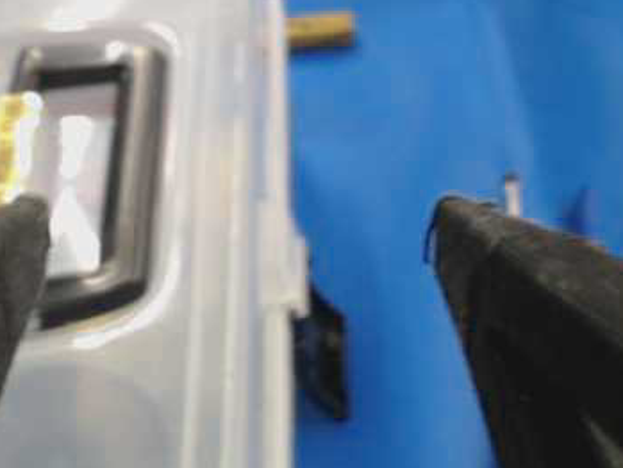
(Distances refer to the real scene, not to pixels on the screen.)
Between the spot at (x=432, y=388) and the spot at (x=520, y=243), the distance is 34.3 centimetres.
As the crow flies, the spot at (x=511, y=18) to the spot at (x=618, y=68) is 6.5 centimetres.
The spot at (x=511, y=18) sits 60.8 centimetres from the camera.
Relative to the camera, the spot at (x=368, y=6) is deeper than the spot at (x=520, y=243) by 48.8 centimetres.
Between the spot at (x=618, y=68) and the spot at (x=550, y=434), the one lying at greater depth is the spot at (x=618, y=68).
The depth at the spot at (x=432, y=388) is 47.4 centimetres.
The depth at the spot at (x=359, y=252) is 52.1 centimetres.
